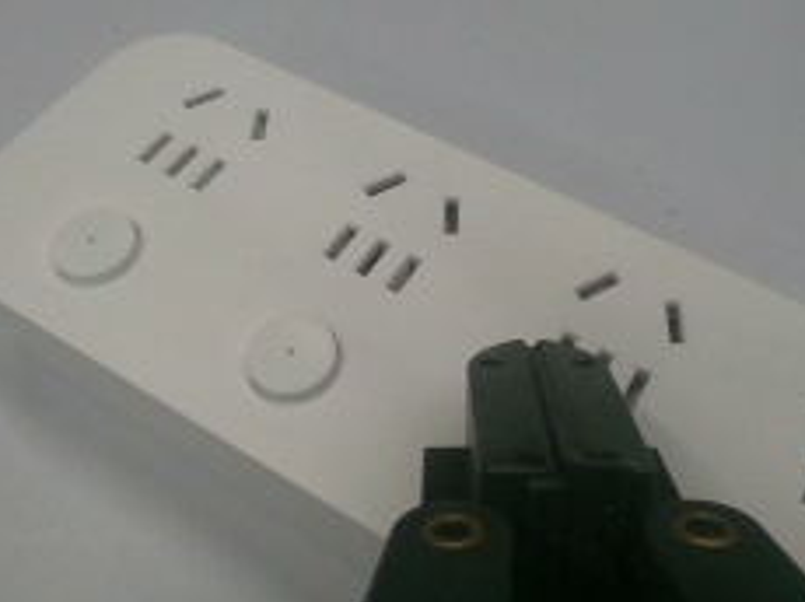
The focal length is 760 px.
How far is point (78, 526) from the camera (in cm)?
13.9
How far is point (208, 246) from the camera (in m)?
0.129
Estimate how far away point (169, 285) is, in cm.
12.6
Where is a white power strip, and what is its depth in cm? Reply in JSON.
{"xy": [253, 246], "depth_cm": 12.9}
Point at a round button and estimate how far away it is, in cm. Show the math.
Pixel: (96, 246)
Endpoints: (50, 248), (138, 248)
Size in pixels = 138 - 50 = 88 px
Physical size ~ 1.5 cm
Distance = focal length * physical size / size in pixels = 760 * 1.5 / 88 = 13.0 cm
